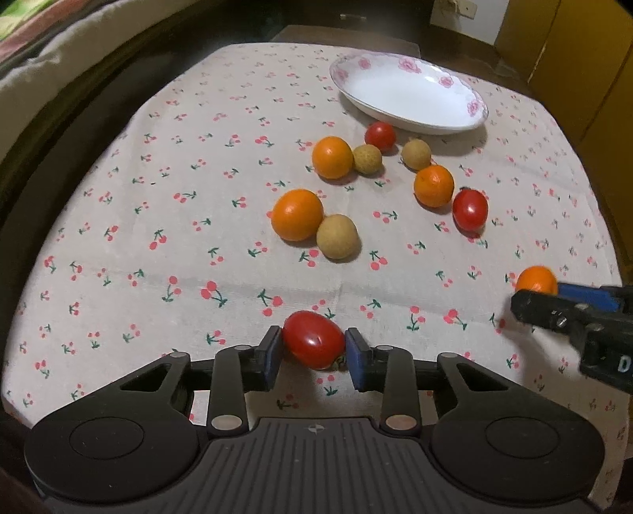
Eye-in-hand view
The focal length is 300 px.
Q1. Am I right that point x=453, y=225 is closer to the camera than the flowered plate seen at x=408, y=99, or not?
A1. Yes.

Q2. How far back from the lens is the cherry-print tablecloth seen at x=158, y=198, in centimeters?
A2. 21.8 cm.

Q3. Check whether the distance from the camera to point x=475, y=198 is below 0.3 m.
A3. Yes.

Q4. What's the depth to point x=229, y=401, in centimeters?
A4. 7.0 cm.

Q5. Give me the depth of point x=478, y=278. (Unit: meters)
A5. 0.199 m.

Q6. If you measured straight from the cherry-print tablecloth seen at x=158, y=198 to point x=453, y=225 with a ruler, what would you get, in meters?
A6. 0.246 m.

